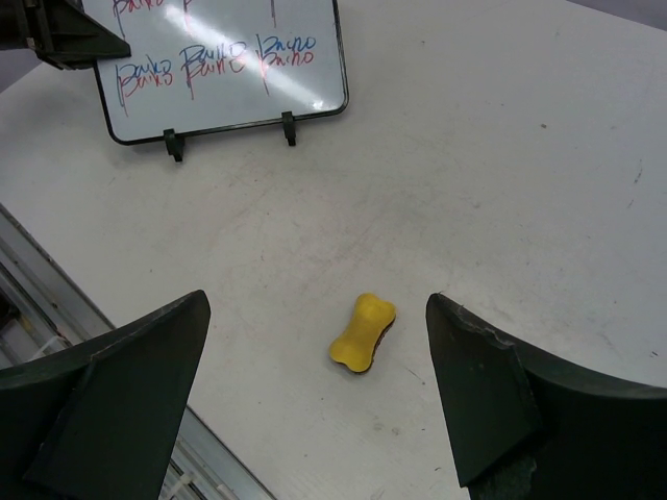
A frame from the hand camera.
Input: The camera defines the axes x right, y down, z forward. What's the position of the yellow eraser relative to it in cm?
Output: [1.7, 8.5, 37.2]
